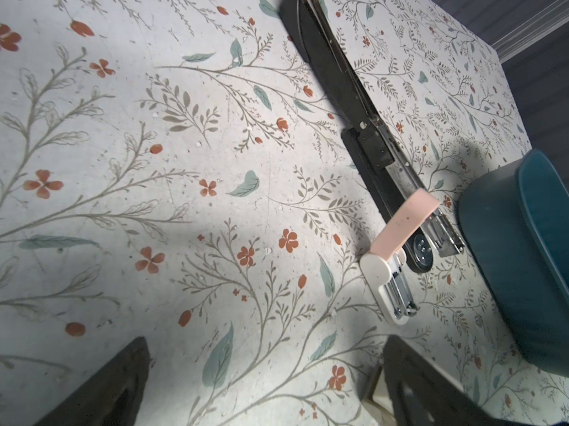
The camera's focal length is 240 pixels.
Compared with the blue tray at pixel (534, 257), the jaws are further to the left in the image.
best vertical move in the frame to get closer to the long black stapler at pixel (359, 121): up
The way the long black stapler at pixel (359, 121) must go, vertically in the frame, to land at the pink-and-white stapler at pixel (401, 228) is down.
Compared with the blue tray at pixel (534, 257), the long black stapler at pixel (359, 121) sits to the left in the photo.
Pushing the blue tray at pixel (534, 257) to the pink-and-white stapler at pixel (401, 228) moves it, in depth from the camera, closer
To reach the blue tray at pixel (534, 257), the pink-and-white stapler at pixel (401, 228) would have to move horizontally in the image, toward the right.
